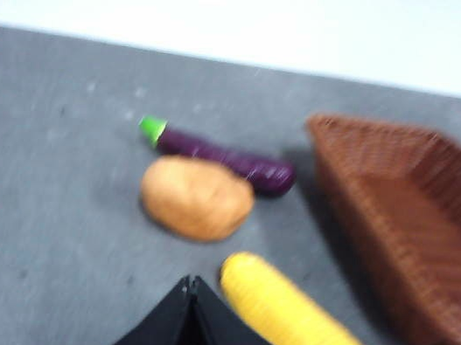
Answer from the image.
Checking: how far is the brown wicker basket at (391,178) from my camera right now in m? Digits only.
Answer: 0.493
The eggplant at (270,175) is how far from the camera in m? Digits only.
Answer: 0.389
What does the potato at (197,197) measure across in m? Digits only.
Answer: 0.088
Depth reading at the potato at (197,197) in m? Digits only.
Answer: 0.304
How far would I have to move to get from the brown wicker basket at (391,178) to the eggplant at (270,175) in a straight line in m? Digits only.
Answer: 0.199
